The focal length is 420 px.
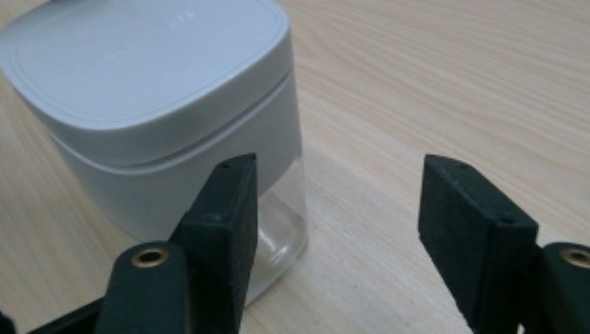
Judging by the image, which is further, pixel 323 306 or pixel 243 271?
pixel 323 306

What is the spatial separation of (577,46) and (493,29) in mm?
60

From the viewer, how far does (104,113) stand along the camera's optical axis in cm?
10.1

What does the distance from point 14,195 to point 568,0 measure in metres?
0.434

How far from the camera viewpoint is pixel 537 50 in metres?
0.297

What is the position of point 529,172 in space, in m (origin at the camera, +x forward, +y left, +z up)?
(0.224, -0.129, -0.003)

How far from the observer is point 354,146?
0.805ft

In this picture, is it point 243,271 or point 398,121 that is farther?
point 398,121

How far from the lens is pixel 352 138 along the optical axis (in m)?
0.249

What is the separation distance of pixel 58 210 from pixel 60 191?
0.54 inches

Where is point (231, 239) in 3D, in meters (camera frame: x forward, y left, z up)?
(0.074, 0.011, -0.013)

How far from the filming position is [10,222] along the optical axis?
8.85 inches

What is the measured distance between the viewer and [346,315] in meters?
0.180

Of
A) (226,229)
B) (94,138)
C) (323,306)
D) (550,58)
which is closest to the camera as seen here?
(226,229)

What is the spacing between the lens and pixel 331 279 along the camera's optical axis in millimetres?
191

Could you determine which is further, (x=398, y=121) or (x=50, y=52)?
(x=398, y=121)

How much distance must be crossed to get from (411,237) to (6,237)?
208 mm

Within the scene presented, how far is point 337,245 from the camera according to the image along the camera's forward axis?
0.665 ft

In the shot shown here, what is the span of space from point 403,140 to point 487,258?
7.29 inches

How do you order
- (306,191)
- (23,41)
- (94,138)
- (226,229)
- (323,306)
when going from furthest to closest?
(306,191)
(323,306)
(23,41)
(94,138)
(226,229)

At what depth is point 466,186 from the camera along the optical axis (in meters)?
0.076

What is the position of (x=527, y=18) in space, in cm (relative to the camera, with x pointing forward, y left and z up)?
(32.7, -18.9, 12.0)

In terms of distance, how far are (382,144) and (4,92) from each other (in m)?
0.272
